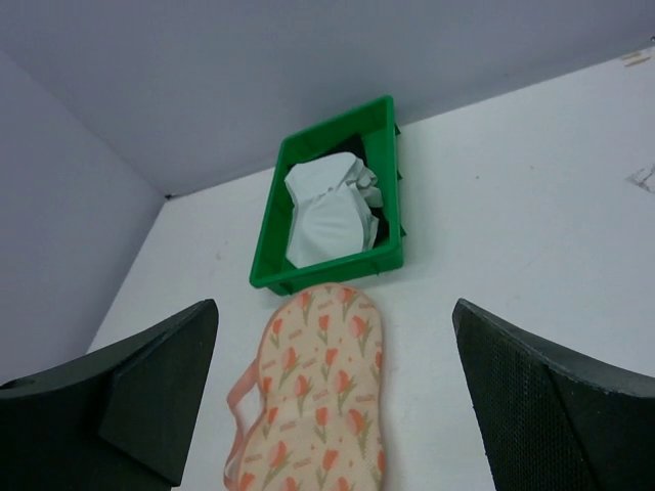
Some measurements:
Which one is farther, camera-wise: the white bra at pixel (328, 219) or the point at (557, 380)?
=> white bra at pixel (328, 219)
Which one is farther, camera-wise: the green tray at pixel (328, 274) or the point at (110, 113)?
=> point at (110, 113)
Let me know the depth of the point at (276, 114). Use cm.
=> 83.6
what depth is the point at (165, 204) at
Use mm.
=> 1076
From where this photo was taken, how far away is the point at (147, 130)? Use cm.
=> 93.1
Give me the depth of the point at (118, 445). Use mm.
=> 83
